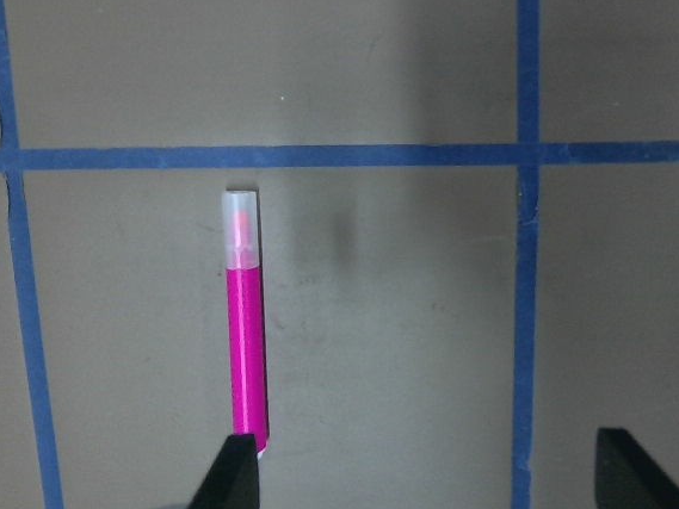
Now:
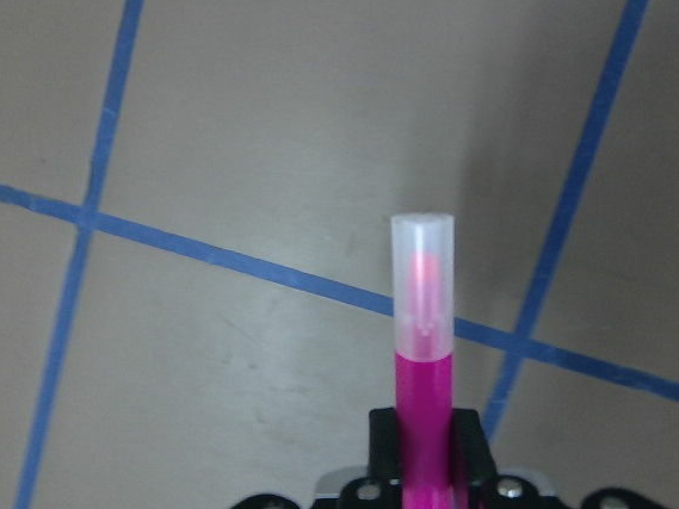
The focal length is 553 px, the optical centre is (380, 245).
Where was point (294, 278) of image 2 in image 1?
[261, 156]
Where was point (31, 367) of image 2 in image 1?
[3, 352]
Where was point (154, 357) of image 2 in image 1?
[135, 295]
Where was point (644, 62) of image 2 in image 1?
out of view
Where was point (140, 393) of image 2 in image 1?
[132, 342]
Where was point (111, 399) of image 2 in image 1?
[103, 359]
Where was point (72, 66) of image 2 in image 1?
out of view
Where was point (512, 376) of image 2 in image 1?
[531, 191]
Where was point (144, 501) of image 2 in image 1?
[175, 461]
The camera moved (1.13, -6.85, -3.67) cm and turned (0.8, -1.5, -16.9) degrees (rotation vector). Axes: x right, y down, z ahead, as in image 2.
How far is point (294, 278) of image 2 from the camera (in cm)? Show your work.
Same point in image 1: (261, 156)
Lens distortion: small
With the camera's turn undone = (261, 156) rotated by (-0.8, 1.5, 16.9) degrees = (306, 136)
Disparity in y = 136 - 278 = -142 px
Pixels from centre = 136 - 245 = -109 px
Depth = (focal length * move down - pixels from centre * move ahead) / disparity = (553 * (-6.85) - (-109) * (-3.67)) / (-142) = (-3788.05 - 400.03) / (-142) = -4188.08 / (-142) = 29.5 cm
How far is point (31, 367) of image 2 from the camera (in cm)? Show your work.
Same point in image 1: (3, 352)
Lens distortion: small
With the camera's turn undone = (3, 352) rotated by (-0.8, 1.5, 16.9) degrees = (8, 248)
Disparity in y = 248 - 367 = -119 px
Pixels from centre = 248 - 245 = 3 px
Depth = (focal length * move down - pixels from centre * move ahead) / disparity = (553 * (-6.85) - 3 * (-3.67)) / (-119) = (-3788.05 - (-11.01)) / (-119) = -3777.04 / (-119) = 31.7 cm
